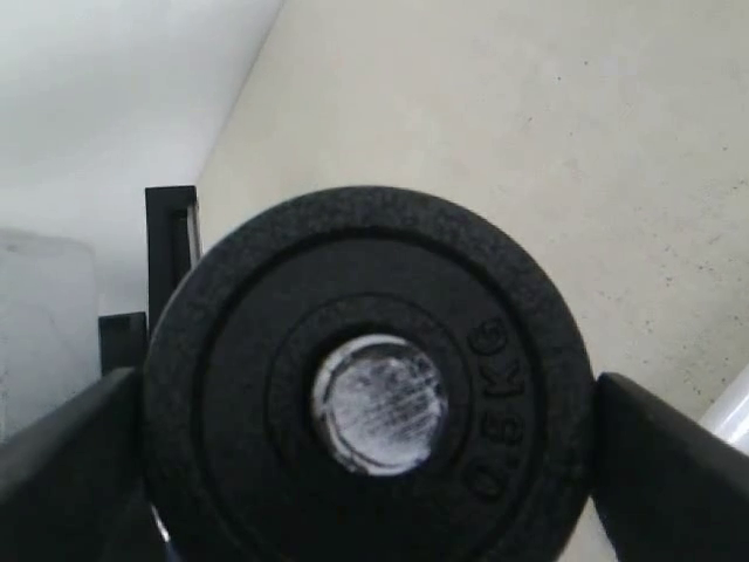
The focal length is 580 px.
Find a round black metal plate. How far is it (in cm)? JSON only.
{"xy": [334, 266], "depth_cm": 9.3}
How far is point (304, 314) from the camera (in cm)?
9.0
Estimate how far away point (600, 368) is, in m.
0.284
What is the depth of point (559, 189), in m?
0.333
